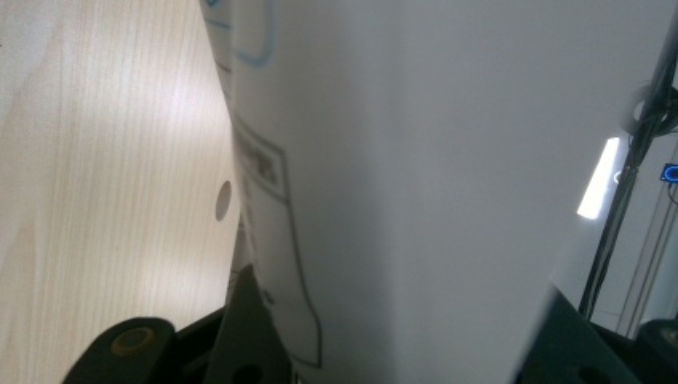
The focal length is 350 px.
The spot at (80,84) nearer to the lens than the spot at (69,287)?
Yes

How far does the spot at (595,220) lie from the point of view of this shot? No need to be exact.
65 in

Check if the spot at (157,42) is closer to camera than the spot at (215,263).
Yes

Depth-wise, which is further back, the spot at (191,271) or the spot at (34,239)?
The spot at (191,271)

